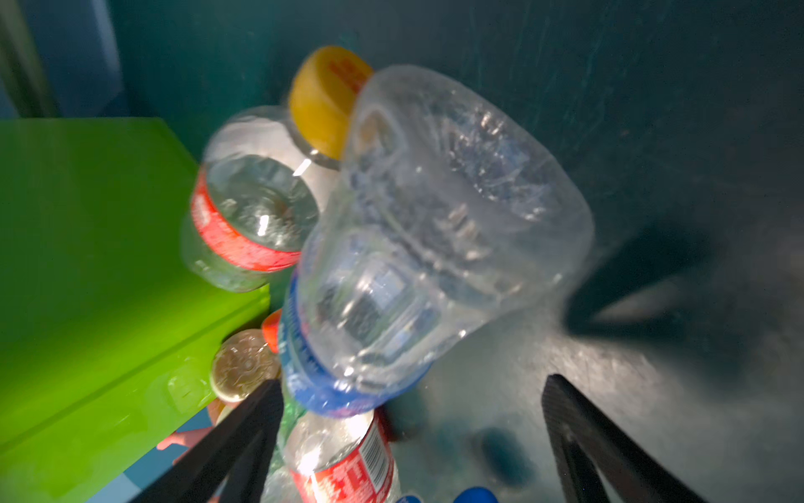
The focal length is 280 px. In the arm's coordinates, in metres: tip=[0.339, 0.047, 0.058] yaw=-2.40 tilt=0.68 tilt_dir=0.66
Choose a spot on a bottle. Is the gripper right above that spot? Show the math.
Bottle: at (266, 179)
Spot straight below the gripper: (465, 315)
Error right in the picture ≈ -0.061 m
Error up in the picture ≈ 0.059 m
Picture right, in the arm's axes = (cos(yaw), sin(yaw)) = (cos(-2.40), sin(-2.40)) = (-0.737, -0.675)
Picture up, in the arm's axes = (-sin(yaw), cos(yaw)) = (0.675, -0.737)
Move = error right × picture right + error up × picture up = -0.061 × (-0.737, -0.675) + 0.059 × (0.675, -0.737) = (0.085, -0.002) m
Goal = tip + move = (0.339, 0.047) + (0.085, -0.002) = (0.424, 0.045) m
Length of the move = √(0.085² + (-0.002)²) = 0.085 m
Lined up (within 0.02 m)? 0.085 ≥ 0.02, so no
